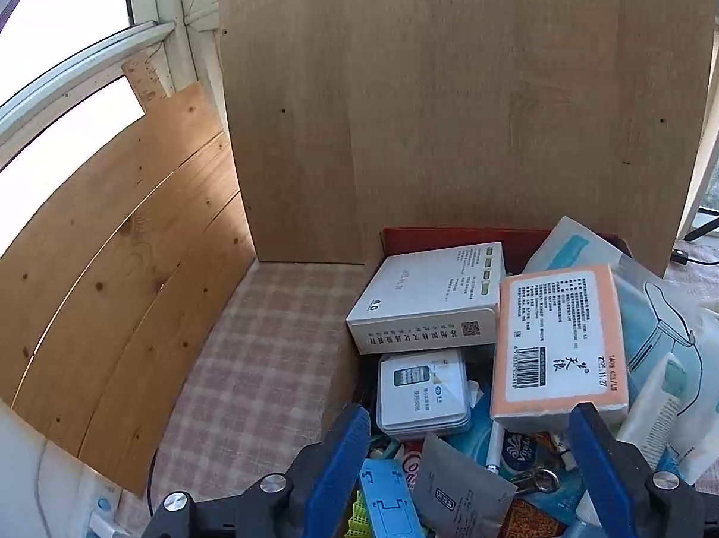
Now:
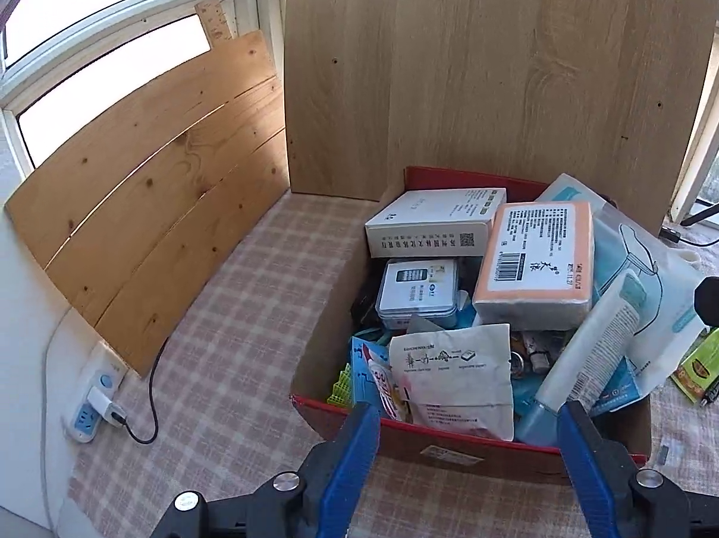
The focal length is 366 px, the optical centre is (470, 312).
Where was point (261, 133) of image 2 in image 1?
[215, 201]
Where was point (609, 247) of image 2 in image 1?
[633, 311]
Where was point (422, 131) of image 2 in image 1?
[394, 181]
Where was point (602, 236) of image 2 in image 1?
[624, 298]
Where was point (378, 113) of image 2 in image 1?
[341, 165]
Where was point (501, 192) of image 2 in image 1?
[497, 249]
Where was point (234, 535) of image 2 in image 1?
on the gripper
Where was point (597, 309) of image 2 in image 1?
[637, 407]
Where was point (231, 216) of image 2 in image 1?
[197, 303]
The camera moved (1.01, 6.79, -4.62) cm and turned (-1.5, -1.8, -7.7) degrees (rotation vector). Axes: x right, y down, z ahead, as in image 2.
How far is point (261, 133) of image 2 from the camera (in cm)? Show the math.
Same point in image 1: (215, 201)
Lens distortion: too large to triangulate
Depth: about 43.6 cm
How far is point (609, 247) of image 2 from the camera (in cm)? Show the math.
Same point in image 1: (633, 311)
Lens distortion: too large to triangulate
Depth: about 29.9 cm
